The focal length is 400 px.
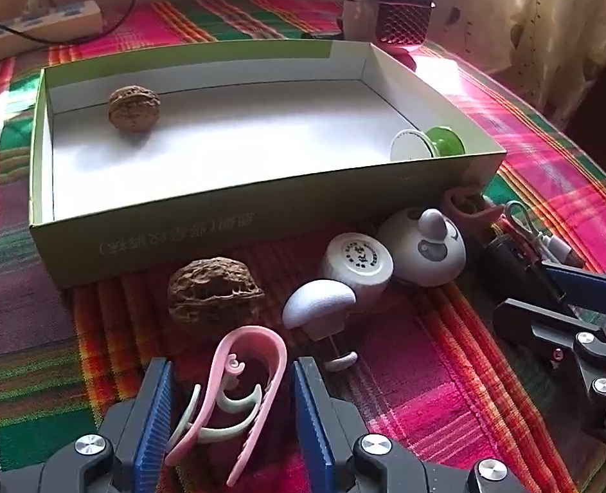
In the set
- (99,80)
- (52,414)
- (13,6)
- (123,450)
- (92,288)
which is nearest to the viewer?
(123,450)

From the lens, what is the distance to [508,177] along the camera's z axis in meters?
0.260

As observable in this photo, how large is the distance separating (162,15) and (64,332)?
1.338 feet

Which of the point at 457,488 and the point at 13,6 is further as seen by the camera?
the point at 13,6

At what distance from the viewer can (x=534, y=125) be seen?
36.3 cm

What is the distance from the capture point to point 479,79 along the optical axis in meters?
0.417

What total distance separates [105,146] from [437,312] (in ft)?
0.612

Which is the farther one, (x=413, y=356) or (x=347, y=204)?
(x=347, y=204)

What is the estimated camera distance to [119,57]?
0.203 metres

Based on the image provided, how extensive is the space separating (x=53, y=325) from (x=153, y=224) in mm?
54

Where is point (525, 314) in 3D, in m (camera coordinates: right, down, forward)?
(0.097, 0.027, 0.149)

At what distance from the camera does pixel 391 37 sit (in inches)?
14.05

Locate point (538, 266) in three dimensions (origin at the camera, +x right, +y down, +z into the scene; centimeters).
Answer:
(11.4, 0.8, 16.6)

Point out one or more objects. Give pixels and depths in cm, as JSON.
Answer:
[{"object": "round white cap", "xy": [358, 262], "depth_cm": 14.6}, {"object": "green-walled cardboard box", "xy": [233, 211], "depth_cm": 14.2}, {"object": "walnut", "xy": [135, 108], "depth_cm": 18.9}, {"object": "green-and-white spool", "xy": [432, 147], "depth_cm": 19.0}, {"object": "white knobbed puck", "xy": [426, 246], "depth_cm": 16.0}]

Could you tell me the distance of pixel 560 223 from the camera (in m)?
0.239

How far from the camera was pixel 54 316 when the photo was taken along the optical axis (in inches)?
4.86

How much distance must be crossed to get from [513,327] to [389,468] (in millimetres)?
113

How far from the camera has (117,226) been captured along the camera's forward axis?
0.397 ft
